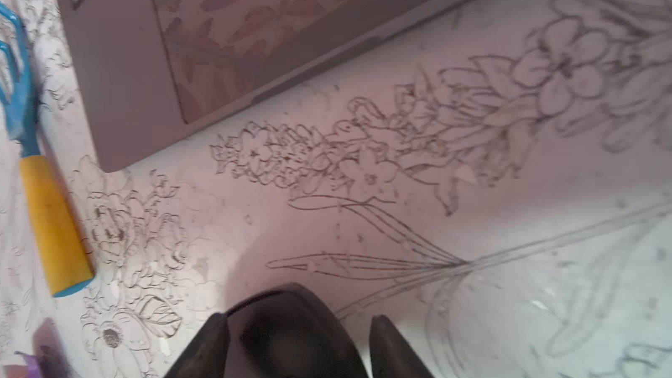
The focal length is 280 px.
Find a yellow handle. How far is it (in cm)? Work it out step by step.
Pixel: (66, 265)
Edges: (25, 157), (75, 291)
Apparent size = √((75 - 25)² + (291 - 157)²) = 143 px
True size ≈ 10.3 cm
Distance from the camera = focal length · true size / apparent size = 280 · 10.3 / 143 = 20.2 cm
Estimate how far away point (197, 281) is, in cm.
16.1
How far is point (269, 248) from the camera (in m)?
0.133
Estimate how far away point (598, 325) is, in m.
0.080
